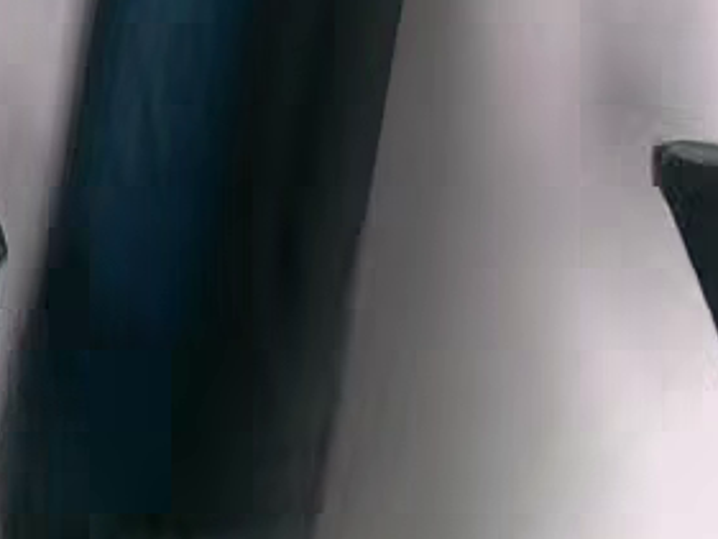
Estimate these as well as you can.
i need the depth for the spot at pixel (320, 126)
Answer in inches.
4.1 inches.
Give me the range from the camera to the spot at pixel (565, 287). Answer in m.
0.133 metres.
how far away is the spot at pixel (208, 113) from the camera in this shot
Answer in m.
0.099 metres.
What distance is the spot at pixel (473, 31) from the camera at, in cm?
13.7 centimetres.
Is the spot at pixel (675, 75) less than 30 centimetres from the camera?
Yes.
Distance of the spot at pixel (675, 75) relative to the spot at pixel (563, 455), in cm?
5.3 centimetres.
